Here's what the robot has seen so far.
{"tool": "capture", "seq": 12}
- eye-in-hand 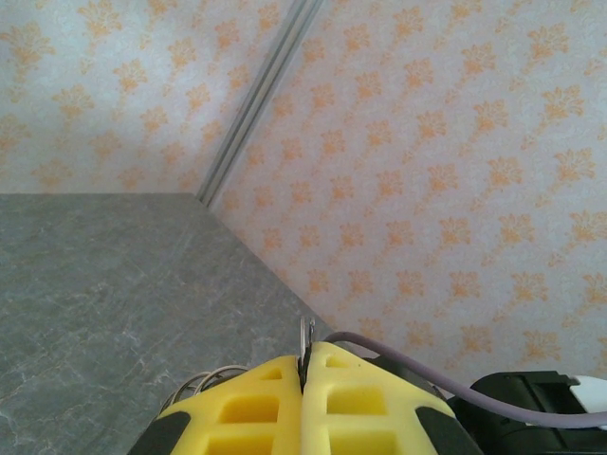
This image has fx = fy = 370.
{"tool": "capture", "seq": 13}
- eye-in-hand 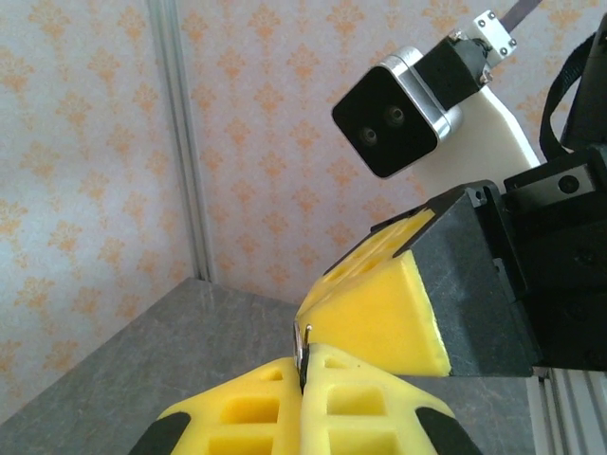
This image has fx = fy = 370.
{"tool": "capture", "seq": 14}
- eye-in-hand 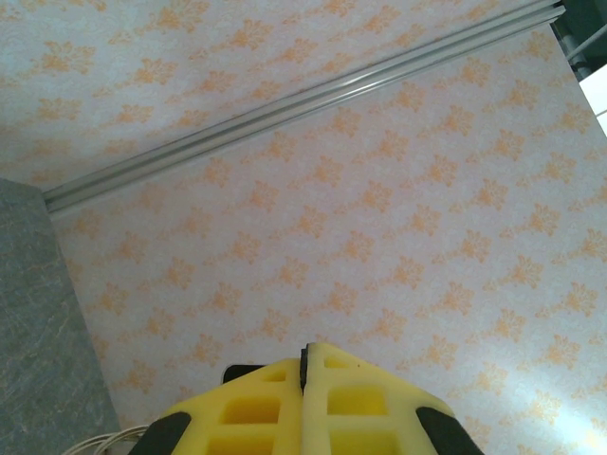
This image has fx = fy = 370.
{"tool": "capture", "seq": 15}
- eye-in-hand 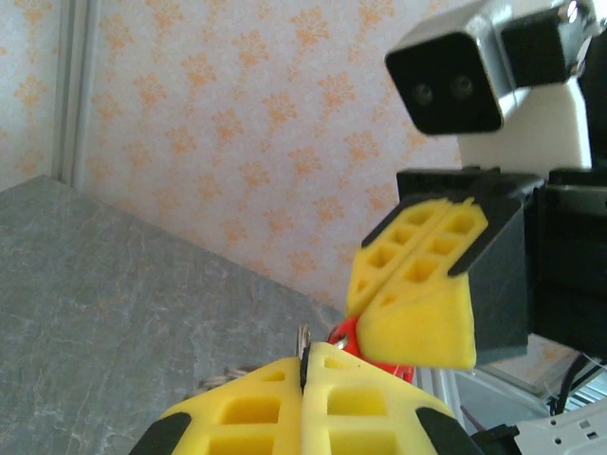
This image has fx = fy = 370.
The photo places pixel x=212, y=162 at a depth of 65.6 cm.
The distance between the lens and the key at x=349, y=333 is 12.4 cm.
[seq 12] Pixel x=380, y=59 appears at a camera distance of 67.8 cm.
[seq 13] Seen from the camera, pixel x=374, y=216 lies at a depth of 67.8 cm.
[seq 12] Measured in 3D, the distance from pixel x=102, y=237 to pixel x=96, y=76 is 24.1 cm.
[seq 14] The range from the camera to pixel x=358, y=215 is 64.9 cm.
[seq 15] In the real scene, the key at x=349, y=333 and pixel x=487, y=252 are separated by 5.1 cm, point to point.
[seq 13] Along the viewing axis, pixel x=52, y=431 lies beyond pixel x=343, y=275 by 40.1 cm.
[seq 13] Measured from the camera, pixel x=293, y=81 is 63.8 cm away.
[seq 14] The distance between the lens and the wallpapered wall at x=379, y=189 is 65.1 cm.
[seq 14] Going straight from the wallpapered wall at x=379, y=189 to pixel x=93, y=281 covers 52.8 cm.
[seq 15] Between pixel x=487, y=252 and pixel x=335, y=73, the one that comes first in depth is pixel x=487, y=252.
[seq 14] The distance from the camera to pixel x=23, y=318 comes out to 48.1 cm.
